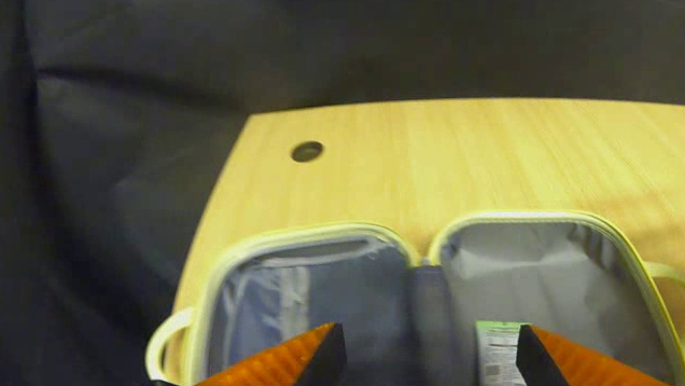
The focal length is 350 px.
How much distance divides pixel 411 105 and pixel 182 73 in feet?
1.495

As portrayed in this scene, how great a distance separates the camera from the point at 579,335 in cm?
27.4

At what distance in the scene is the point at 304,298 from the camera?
34.6 cm

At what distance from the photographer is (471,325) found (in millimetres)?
310

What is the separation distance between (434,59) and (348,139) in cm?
21.9

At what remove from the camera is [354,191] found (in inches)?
20.01

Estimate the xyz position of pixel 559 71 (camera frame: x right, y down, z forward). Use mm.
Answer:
(400, -270, 524)

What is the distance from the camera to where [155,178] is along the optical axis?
69.7 centimetres

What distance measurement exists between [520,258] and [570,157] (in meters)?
0.268

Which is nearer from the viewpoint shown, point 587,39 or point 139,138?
point 587,39

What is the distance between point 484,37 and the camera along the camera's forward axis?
48.5 centimetres

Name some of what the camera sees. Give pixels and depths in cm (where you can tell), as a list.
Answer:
- loop handle (681,303): 25.2 cm
- light wooden table (499,151): 52.2 cm
- green band (498,326)
- mesh pocket (283,303)

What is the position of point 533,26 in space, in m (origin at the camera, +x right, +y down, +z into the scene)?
(0.298, -0.322, 0.446)

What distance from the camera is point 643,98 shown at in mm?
546

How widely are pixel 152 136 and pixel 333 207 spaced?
45.0 cm

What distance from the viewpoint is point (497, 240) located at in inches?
13.91

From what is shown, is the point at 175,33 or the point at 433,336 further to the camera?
the point at 175,33

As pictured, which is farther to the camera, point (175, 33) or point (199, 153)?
point (199, 153)
